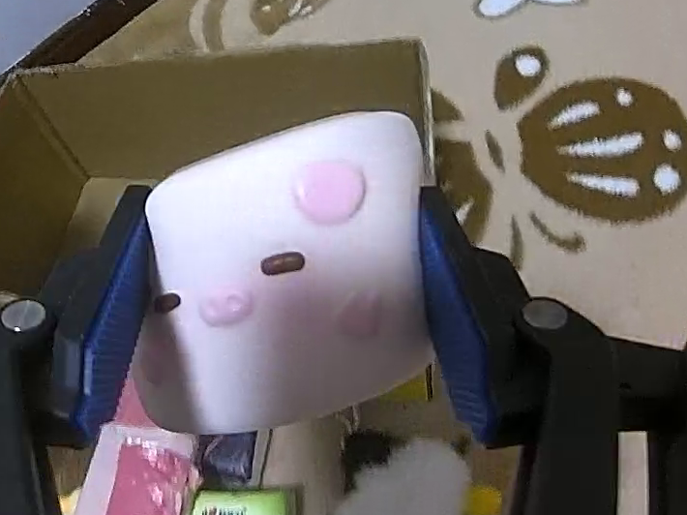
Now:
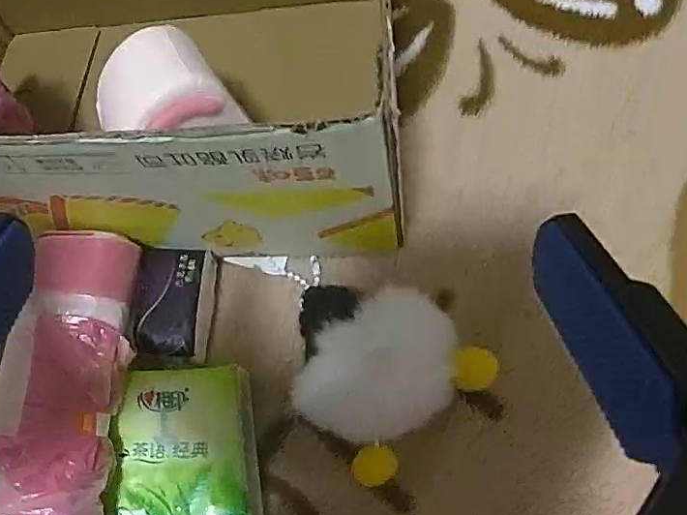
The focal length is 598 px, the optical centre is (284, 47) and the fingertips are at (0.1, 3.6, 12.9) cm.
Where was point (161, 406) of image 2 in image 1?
out of view
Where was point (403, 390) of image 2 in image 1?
out of view
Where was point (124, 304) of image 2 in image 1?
[194, 438]
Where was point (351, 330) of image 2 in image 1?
[384, 472]
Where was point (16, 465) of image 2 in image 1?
out of view
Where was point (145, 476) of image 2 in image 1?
out of view
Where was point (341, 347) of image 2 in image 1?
[375, 484]
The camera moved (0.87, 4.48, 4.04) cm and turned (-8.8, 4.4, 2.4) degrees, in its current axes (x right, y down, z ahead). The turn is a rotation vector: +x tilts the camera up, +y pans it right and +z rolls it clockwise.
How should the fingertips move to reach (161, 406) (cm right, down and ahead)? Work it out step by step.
Match in image 1: out of view, so can't triangulate
Depth by eye ≈ 18.0 cm
Right of the camera ≈ -4.3 cm
Down from the camera ≈ 12.6 cm
From the fingertips = (right, down, depth) - fingertips = (-4.3, 12.6, 18.0) - (0.1, 3.6, 12.9) = (-4.4, 9.0, 5.1) cm
Between the fingers? no
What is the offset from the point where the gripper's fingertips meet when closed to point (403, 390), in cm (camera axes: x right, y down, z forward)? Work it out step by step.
Match in image 1: out of view, so can't triangulate
Depth by eye ≈ 17.1 cm
Right of the camera ≈ 3.9 cm
Down from the camera ≈ 11.3 cm
From the fingertips = (right, down, depth) - fingertips = (3.9, 11.3, 17.1) - (0.1, 3.6, 12.9) = (3.8, 7.7, 4.2) cm
Between the fingers? no
